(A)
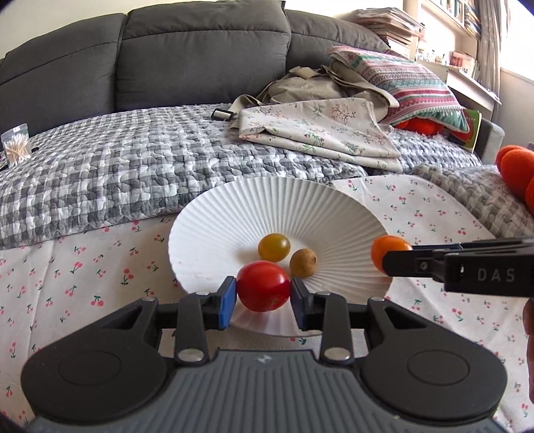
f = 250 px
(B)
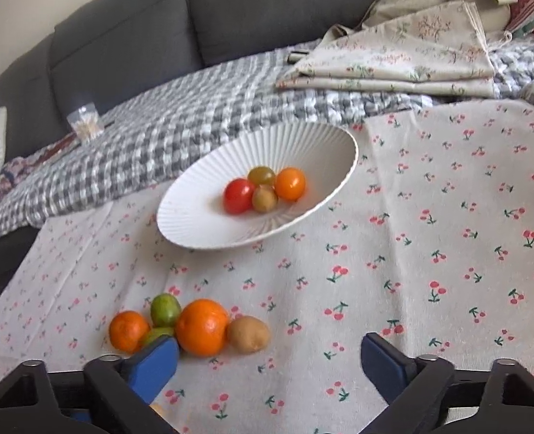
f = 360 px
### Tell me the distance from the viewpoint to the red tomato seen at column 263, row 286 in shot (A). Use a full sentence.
The red tomato seen at column 263, row 286 in shot (A) has a depth from the camera of 14.1 centimetres.

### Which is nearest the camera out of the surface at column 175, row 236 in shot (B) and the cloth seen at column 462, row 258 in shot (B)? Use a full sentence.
Between the surface at column 175, row 236 in shot (B) and the cloth seen at column 462, row 258 in shot (B), the one closer to the camera is the cloth seen at column 462, row 258 in shot (B).

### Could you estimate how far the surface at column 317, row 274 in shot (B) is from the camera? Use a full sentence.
The distance from the camera to the surface at column 317, row 274 in shot (B) is 27.7 centimetres.

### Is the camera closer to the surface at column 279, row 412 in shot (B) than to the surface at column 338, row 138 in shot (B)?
yes

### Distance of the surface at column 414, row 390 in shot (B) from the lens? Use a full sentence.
The scene depth at the surface at column 414, row 390 in shot (B) is 6.9 centimetres.

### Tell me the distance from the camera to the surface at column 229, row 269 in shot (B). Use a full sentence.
The scene depth at the surface at column 229, row 269 in shot (B) is 32.2 centimetres.

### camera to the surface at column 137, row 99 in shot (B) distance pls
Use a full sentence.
In camera coordinates, the surface at column 137, row 99 in shot (B) has a depth of 92.7 centimetres.

